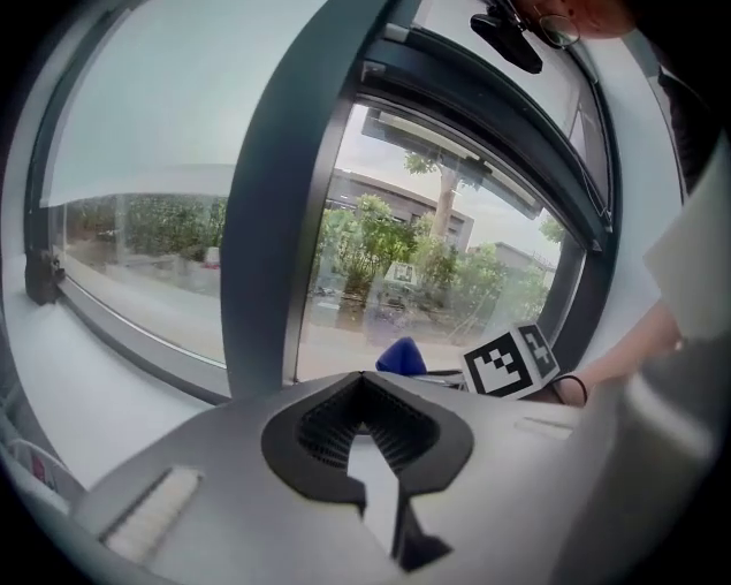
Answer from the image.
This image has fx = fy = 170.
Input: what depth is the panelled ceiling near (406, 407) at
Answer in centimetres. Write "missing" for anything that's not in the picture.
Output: missing
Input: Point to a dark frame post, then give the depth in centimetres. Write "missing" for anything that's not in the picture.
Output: (297, 192), 13.4 centimeters
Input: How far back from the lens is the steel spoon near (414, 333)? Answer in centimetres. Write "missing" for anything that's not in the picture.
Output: missing
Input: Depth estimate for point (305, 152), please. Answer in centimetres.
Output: 12.3
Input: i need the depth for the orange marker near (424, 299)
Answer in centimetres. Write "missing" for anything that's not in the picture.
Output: missing
